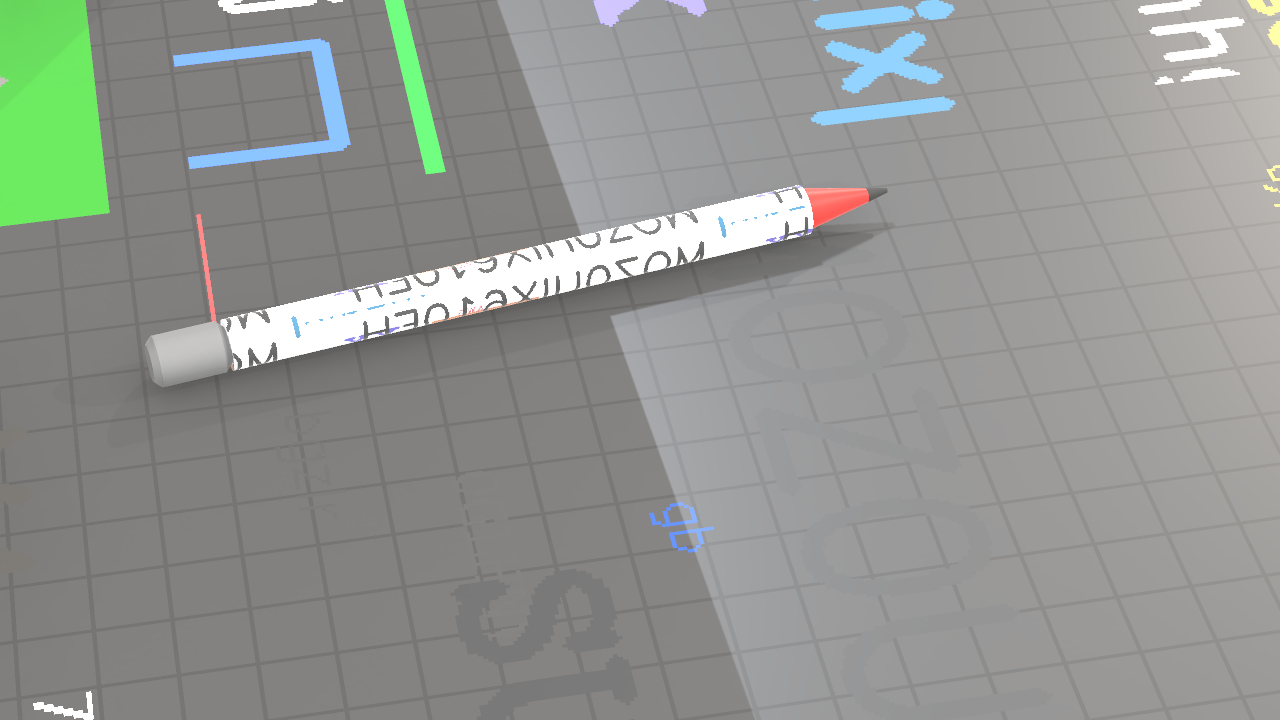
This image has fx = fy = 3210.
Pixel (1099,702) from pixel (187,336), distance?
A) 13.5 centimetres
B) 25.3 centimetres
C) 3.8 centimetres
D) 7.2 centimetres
A
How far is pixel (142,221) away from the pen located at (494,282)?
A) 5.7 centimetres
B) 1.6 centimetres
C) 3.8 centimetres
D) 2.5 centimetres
A
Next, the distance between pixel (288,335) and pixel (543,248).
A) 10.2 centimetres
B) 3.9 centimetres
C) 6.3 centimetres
B
